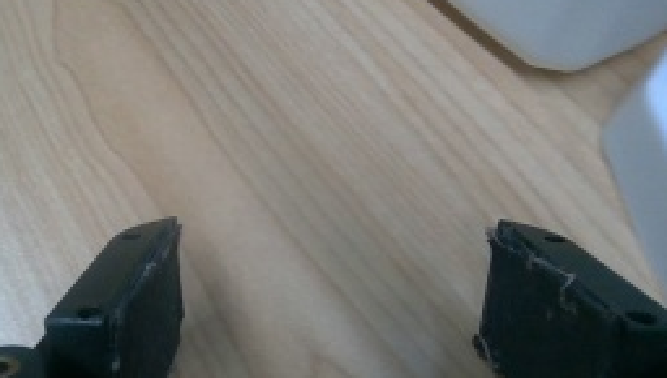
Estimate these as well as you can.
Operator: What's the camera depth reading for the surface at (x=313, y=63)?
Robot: 14.5 centimetres
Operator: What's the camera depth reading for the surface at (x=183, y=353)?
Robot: 10.1 centimetres
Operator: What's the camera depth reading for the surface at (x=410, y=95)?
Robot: 14.1 centimetres
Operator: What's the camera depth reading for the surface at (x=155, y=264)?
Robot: 7.7 centimetres
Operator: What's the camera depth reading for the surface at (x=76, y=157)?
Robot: 12.3 centimetres
